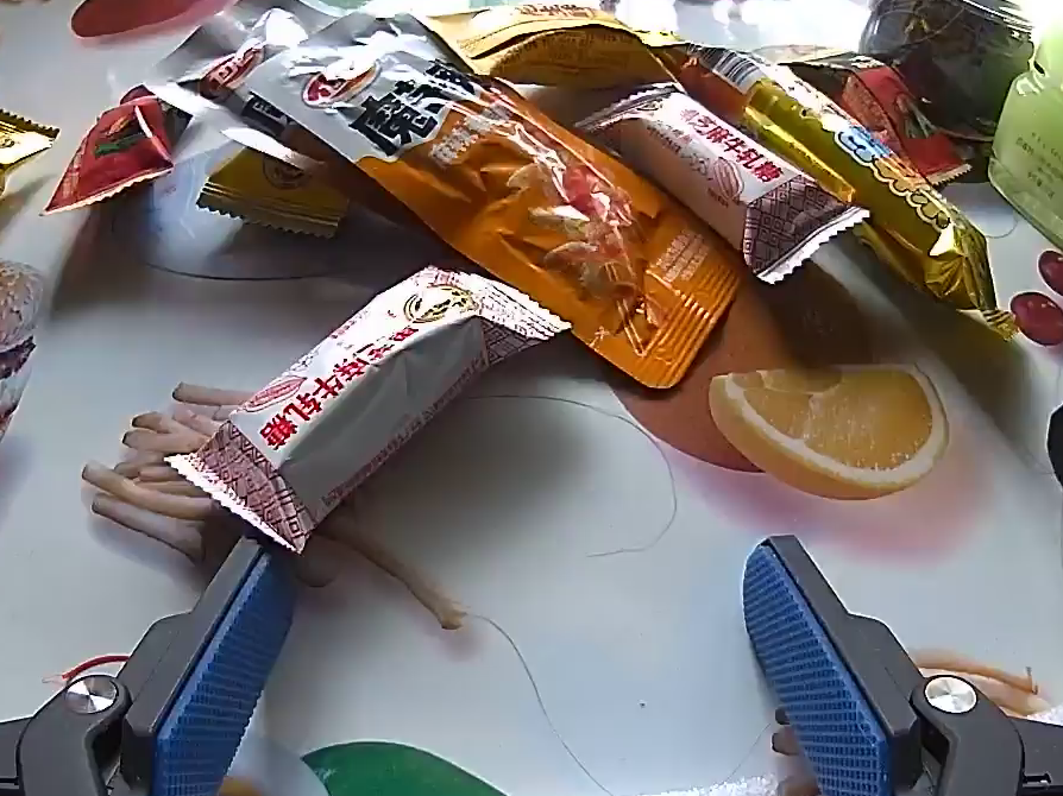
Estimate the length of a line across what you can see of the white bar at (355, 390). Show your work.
Actual size ≈ 2.4 cm
Edge pixels: (316, 344), (402, 444)
Size in the image = √((402 - 316)² + (444 - 344)²) = 132 px
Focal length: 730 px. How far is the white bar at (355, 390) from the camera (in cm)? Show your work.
Depth = focal length × actual size / size in the image = 730 × 2.4 / 132 = 13.3 cm
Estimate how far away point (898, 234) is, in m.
0.150
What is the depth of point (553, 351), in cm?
15.1
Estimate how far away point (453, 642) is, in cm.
11.4
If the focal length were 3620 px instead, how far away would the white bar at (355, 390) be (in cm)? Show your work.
Depth = focal length × actual size / size in the image = 3620 × 2.4 / 132 = 65.8 cm
